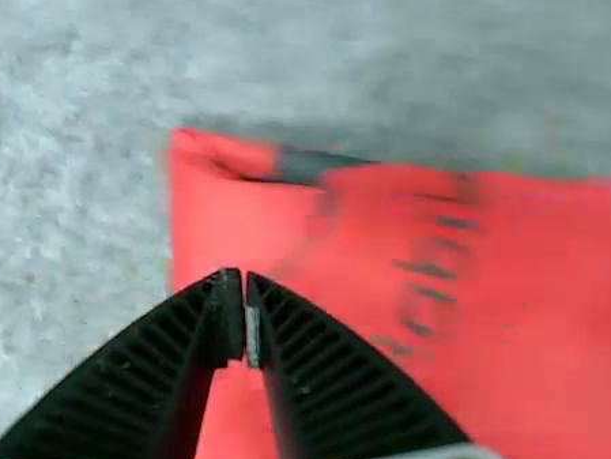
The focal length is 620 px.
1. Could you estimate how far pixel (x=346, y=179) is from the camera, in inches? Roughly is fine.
approx. 7 inches
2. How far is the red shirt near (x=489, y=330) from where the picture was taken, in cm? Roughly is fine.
approx. 19 centimetres
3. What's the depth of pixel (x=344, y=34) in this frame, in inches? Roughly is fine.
approx. 6 inches
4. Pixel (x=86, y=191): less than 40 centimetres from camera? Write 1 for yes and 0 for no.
1
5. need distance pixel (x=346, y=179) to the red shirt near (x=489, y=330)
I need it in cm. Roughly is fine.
approx. 6 centimetres
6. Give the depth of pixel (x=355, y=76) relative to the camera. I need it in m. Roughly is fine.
approx. 0.16 metres
